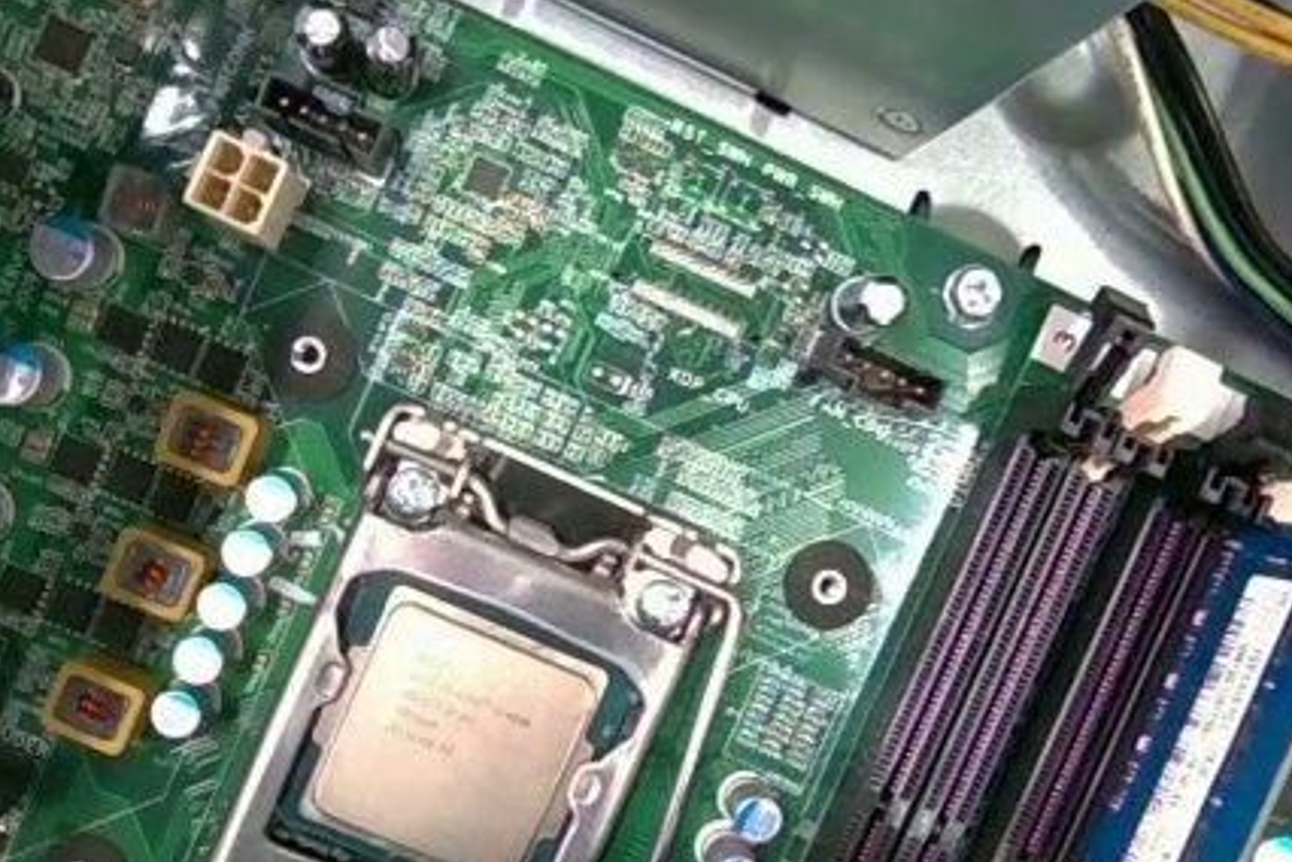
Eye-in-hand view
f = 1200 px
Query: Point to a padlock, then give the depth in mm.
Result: not in this picture
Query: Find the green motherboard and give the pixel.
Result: 611,198
